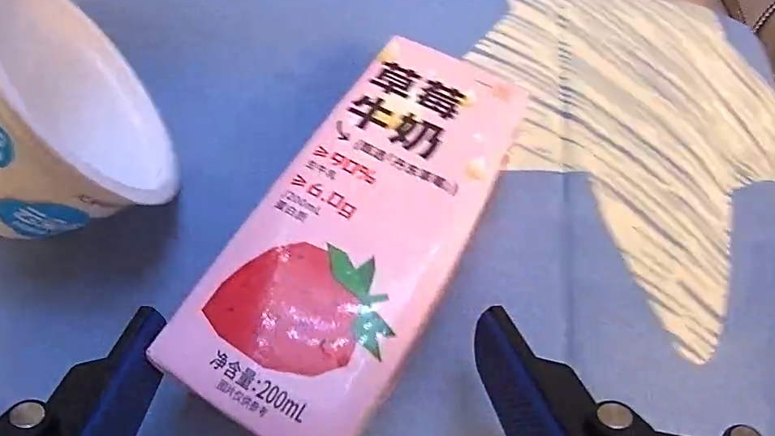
1. Is the breadth of the pink strawberry milk carton smaller than 8 centimetres? Yes or no?
yes
2. Please give distance of the pink strawberry milk carton at (299, 329) from the paper cup at (47, 135). Use cm. Roughly is fine.
7 centimetres
